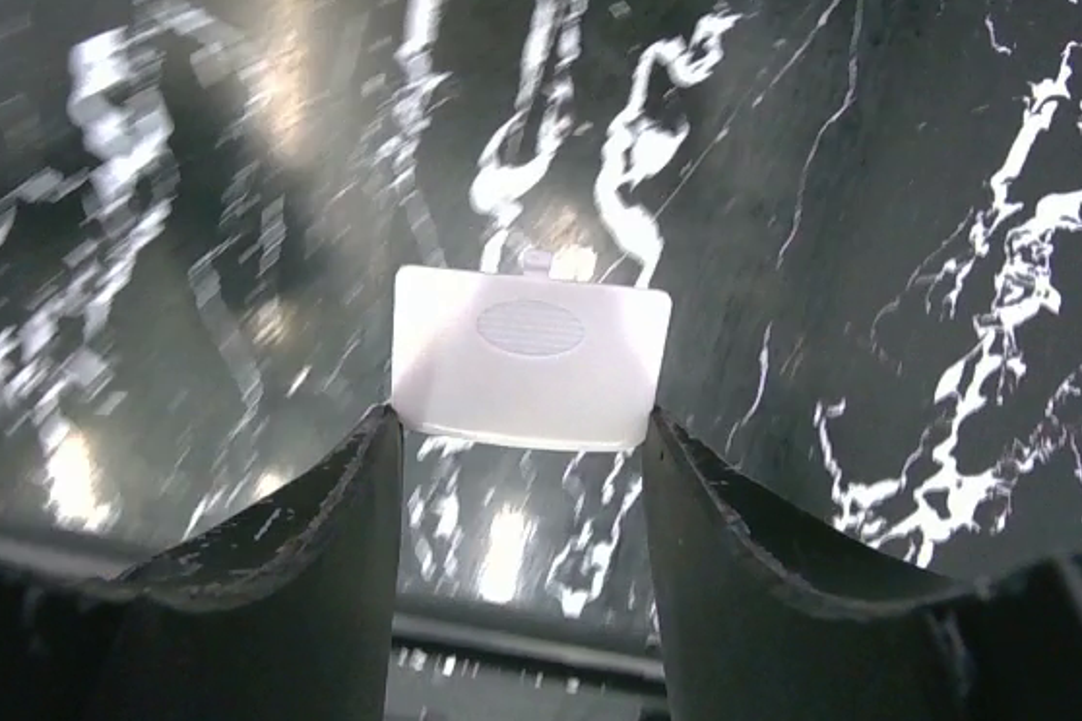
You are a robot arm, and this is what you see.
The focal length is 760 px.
**Question:** Give an estimate of the overall length of the thin white back cover.
**Answer:** 4.8 centimetres

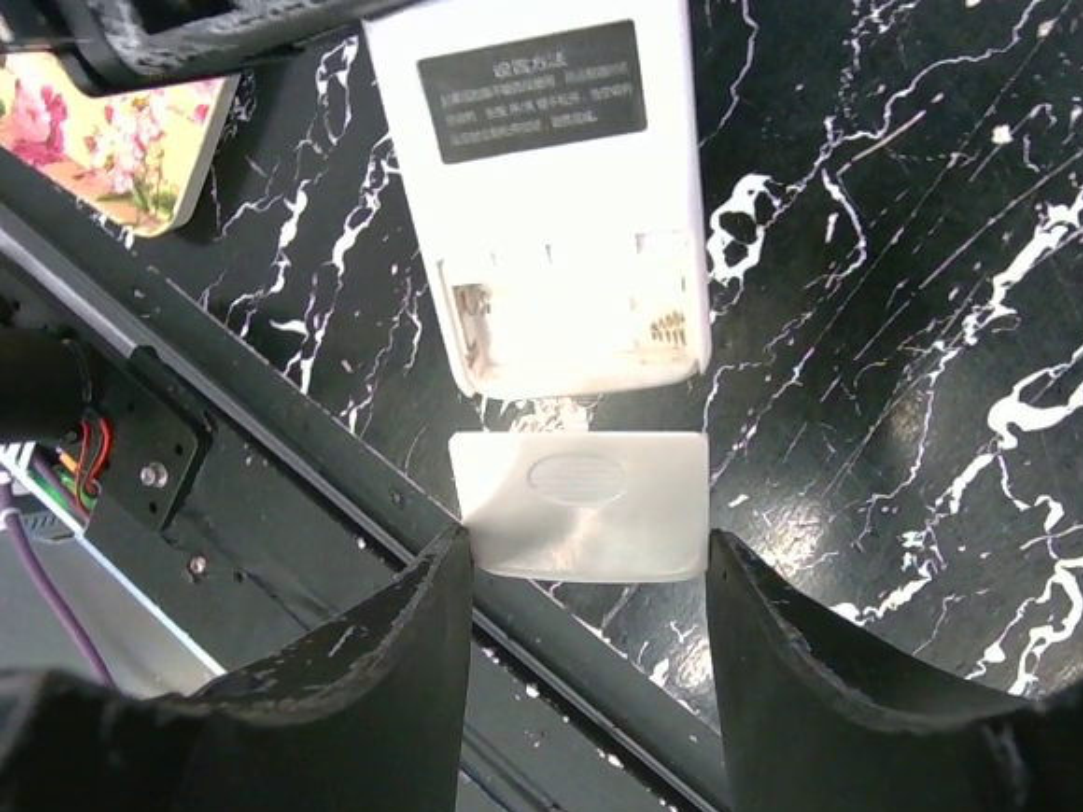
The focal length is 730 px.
**Question:** Give an estimate of the overall length of the black printed label.
**Answer:** 3.6 centimetres

